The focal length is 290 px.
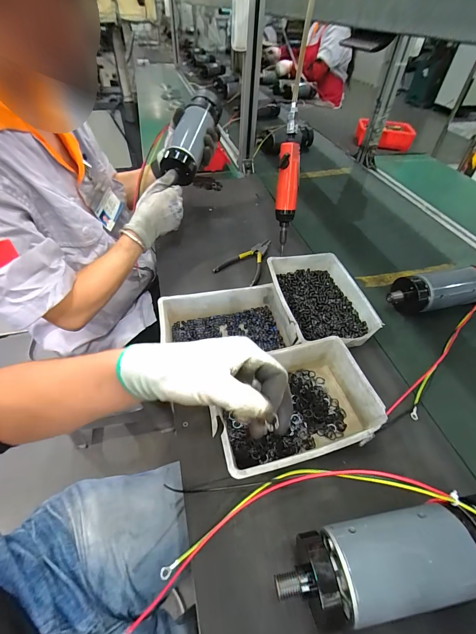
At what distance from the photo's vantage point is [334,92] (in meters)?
2.07

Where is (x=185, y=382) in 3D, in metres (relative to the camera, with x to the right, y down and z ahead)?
(-0.045, 0.057, 0.255)

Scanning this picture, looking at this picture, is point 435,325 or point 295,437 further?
point 435,325

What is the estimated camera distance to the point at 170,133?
648 millimetres

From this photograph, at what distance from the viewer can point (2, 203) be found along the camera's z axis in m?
0.40

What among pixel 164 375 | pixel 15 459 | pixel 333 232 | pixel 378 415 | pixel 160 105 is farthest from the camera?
pixel 160 105

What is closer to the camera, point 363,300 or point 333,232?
point 363,300

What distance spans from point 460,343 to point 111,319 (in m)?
0.69

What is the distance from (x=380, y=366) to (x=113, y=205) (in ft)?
2.03

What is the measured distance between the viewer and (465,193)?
121.8 cm

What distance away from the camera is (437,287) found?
0.55 m

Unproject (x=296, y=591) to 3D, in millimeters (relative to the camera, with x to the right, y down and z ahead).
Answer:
(52, 244, 261)

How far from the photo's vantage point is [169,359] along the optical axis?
276 millimetres

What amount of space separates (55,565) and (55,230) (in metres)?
0.48

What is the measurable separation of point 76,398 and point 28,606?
0.25m

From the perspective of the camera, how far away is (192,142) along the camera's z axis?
1.939ft

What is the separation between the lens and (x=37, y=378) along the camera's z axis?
1.063ft

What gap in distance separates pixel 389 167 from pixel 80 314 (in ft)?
4.33

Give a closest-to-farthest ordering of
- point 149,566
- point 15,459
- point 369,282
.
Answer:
point 149,566
point 369,282
point 15,459

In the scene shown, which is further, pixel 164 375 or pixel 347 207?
pixel 347 207

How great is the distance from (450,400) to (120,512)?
52.3cm

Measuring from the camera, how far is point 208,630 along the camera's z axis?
0.904 ft

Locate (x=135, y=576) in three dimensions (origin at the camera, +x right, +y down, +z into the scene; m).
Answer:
(-0.142, 0.361, 0.409)
